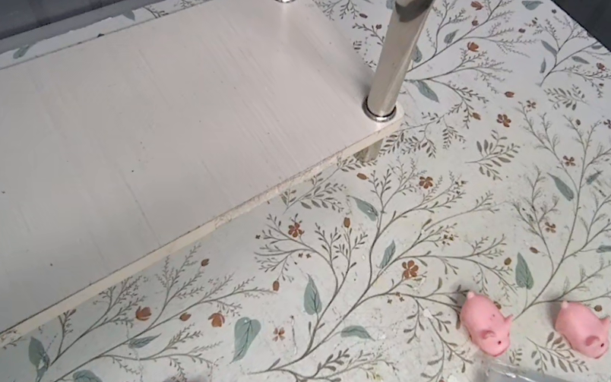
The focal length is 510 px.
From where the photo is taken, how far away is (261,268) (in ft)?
1.43

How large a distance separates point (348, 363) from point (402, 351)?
45mm

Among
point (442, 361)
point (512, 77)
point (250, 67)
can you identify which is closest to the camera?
point (442, 361)

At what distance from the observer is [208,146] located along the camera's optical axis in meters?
0.41

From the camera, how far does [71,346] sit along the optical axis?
1.296 ft

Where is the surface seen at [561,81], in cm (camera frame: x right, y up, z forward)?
(30.7, 12.2, 58.0)

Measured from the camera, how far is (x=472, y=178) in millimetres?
501

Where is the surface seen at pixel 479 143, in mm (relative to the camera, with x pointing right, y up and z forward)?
(185, 47, 524)

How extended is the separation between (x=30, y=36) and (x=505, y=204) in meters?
0.52

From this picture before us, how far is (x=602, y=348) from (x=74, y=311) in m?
0.42

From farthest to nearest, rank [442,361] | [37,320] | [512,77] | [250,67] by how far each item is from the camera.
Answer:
[512,77], [250,67], [442,361], [37,320]

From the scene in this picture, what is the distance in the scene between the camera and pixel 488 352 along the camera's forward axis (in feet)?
1.33

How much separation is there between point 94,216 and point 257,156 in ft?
0.40

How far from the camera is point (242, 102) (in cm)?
43.7

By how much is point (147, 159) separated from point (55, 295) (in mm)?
110

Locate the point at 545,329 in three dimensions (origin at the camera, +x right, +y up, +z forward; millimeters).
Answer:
(209, -111, 430)

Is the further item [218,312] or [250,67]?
[250,67]

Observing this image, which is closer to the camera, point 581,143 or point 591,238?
point 591,238

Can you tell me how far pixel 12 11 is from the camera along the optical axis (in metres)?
0.55

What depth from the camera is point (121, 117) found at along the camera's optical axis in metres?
0.42

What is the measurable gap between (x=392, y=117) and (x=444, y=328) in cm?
17.4

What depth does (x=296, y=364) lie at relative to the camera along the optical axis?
40.1 cm

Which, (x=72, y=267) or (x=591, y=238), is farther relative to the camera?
(x=591, y=238)
